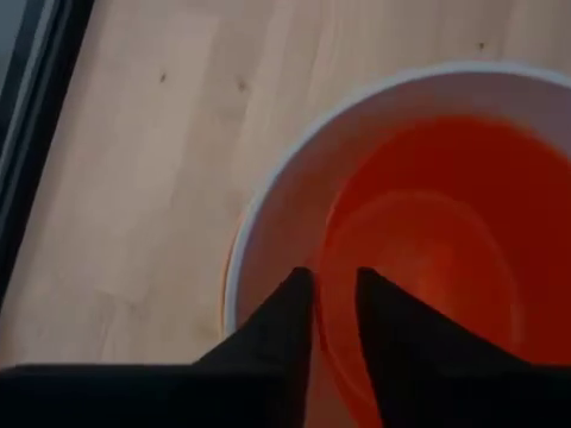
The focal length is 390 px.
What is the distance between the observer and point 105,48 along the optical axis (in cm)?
34.1

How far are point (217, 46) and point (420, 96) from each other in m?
0.233

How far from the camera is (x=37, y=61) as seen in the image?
33.4cm

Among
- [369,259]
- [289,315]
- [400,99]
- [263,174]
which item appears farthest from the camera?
[263,174]

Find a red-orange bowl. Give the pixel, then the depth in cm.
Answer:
(479, 274), 16.0 cm

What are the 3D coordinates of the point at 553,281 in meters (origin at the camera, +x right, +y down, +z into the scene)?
(0.107, 0.027, 0.147)

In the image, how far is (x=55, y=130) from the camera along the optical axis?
34.1 cm

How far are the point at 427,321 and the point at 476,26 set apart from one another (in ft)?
0.881

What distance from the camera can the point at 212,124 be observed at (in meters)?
0.305

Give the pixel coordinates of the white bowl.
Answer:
(277, 190)

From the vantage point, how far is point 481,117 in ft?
0.437

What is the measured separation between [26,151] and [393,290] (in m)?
0.345

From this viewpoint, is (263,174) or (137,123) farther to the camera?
(137,123)

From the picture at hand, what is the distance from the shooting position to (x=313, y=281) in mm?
98

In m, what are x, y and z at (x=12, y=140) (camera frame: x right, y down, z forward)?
(-0.226, -0.061, 0.328)

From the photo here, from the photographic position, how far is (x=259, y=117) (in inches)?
11.63

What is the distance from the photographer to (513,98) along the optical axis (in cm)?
12.3

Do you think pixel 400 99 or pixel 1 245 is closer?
pixel 400 99

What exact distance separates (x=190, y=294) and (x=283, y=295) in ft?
0.725
